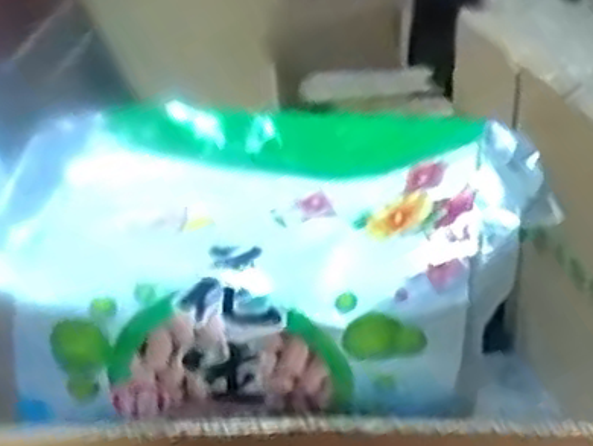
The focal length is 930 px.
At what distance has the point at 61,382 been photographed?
85.9cm

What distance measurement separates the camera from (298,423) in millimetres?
356

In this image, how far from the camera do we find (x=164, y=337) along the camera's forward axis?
84.2 centimetres

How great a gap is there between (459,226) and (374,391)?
0.172 meters

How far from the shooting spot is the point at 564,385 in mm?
1524

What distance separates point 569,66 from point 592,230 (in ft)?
0.809

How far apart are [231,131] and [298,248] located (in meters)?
0.202

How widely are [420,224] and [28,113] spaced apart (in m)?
0.833

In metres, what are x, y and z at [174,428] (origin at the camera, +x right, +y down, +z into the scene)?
(-0.047, 0.079, 0.352)

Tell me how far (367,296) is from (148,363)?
0.216 m

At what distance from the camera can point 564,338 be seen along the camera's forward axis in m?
1.525

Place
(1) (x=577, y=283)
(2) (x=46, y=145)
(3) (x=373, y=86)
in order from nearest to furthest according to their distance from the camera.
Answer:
(2) (x=46, y=145) < (1) (x=577, y=283) < (3) (x=373, y=86)

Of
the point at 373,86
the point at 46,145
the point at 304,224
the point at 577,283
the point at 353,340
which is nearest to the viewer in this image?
the point at 353,340

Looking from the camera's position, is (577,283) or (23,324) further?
(577,283)

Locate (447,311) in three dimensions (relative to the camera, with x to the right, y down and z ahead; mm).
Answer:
(131, 76, 806)

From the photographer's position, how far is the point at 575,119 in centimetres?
136.5

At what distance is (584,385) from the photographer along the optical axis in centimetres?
151.7

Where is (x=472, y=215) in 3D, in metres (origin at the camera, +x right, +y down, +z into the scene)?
(0.153, -0.006, 0.821)

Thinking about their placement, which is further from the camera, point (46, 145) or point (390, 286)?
point (46, 145)

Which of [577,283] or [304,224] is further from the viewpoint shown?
[577,283]

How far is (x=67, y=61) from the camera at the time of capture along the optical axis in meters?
1.452

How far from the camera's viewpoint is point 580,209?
4.621 feet

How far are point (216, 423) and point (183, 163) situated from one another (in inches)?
23.60
